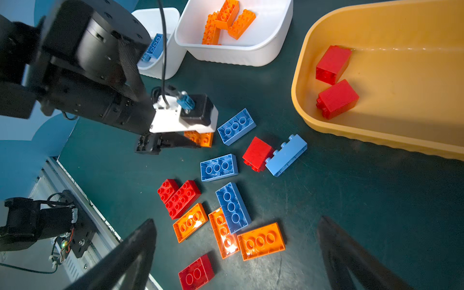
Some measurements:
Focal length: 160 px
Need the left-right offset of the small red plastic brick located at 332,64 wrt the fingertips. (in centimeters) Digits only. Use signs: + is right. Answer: 15.2
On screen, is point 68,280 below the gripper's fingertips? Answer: yes
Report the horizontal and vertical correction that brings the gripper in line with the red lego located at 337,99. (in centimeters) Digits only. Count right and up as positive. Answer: (15.0, 3.2)
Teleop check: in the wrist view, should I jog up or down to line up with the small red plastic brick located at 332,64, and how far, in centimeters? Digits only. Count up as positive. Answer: 7.2
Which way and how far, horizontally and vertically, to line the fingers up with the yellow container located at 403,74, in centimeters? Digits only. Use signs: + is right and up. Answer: (24.5, 6.2)
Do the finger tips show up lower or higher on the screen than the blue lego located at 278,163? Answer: lower
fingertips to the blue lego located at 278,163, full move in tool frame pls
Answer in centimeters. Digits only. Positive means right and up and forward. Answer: (6.7, -4.9, 13.7)
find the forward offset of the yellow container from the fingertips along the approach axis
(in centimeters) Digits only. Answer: 18.6
